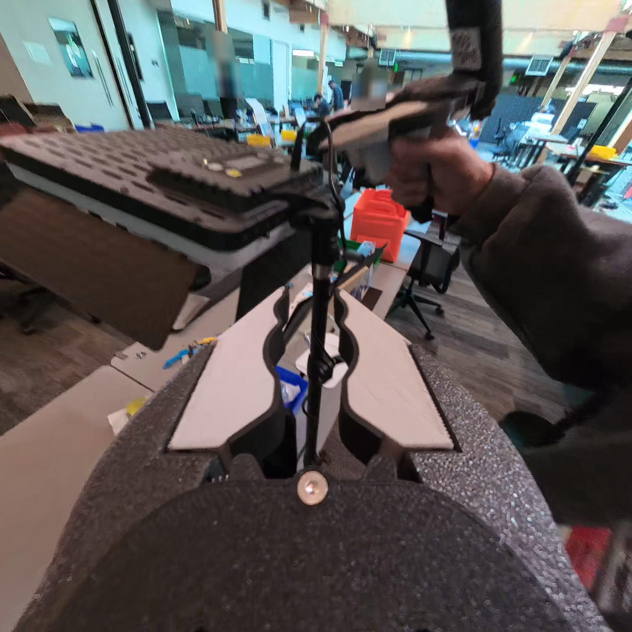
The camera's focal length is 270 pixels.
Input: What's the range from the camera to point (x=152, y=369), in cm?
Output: 88.3 cm
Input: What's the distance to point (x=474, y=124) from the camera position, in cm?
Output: 456.4 cm
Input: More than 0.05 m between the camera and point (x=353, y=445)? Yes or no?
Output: yes
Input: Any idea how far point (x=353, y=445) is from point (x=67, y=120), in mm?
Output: 4894 mm
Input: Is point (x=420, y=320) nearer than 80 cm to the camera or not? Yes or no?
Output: no
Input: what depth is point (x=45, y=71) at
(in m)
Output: 4.815 m
